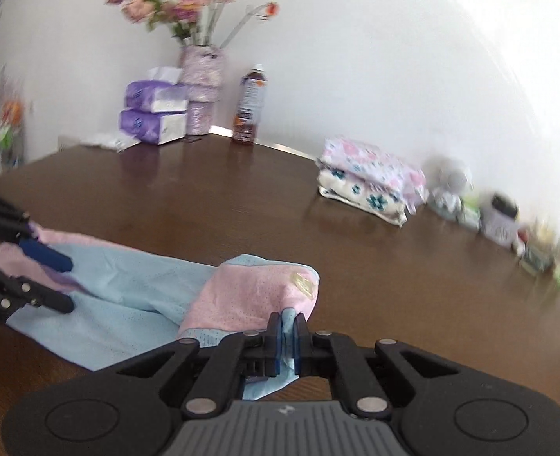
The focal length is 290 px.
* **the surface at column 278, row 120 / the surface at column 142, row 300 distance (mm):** 626
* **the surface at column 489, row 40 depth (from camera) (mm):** 457
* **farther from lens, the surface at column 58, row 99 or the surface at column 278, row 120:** surface at column 58, row 99
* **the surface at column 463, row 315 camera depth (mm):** 296
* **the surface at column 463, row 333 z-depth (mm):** 268
